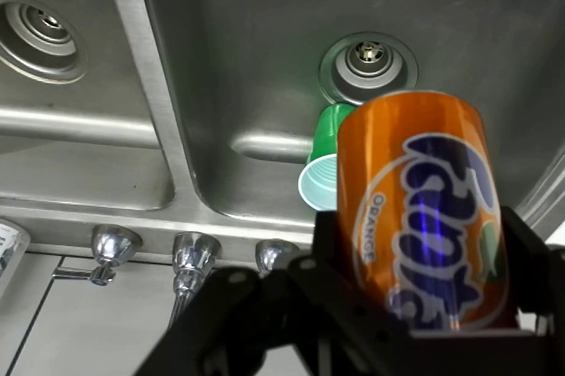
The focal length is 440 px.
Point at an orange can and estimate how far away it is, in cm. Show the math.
Location: (419, 207)
Edge pixels: (339, 223), (498, 203)
Apparent size = sqrt((498 - 339)**2 + (223 - 203)**2) = 160 px
Physical size ~ 5.1 cm
Depth = focal length * physical size / apparent size = 440 * 5.1 / 160 = 14.0 cm
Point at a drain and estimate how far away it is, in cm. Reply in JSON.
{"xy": [368, 64], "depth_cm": 54.4}
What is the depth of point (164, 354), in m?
0.09
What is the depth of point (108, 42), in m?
0.49
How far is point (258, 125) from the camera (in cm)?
56.4
